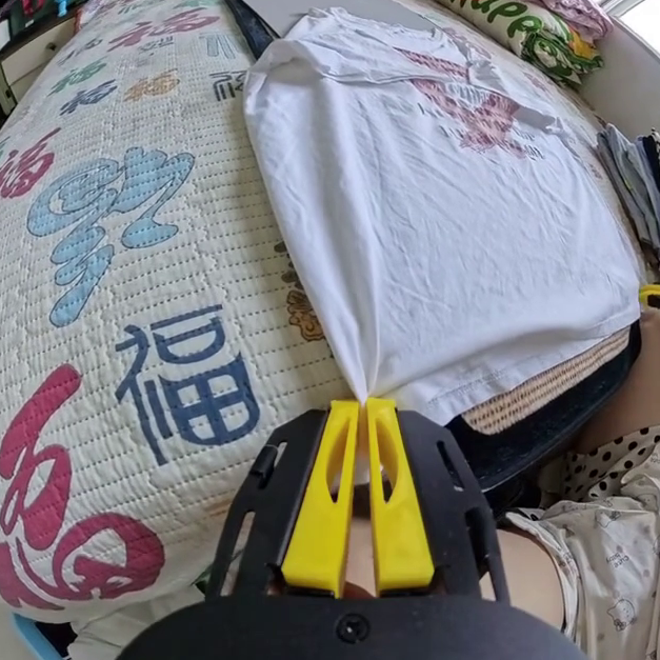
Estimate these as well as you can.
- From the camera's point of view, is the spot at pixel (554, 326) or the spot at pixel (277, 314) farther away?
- The spot at pixel (554, 326).
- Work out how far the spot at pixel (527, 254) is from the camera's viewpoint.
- 30.8 cm.
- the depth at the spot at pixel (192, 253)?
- 23.7 cm.
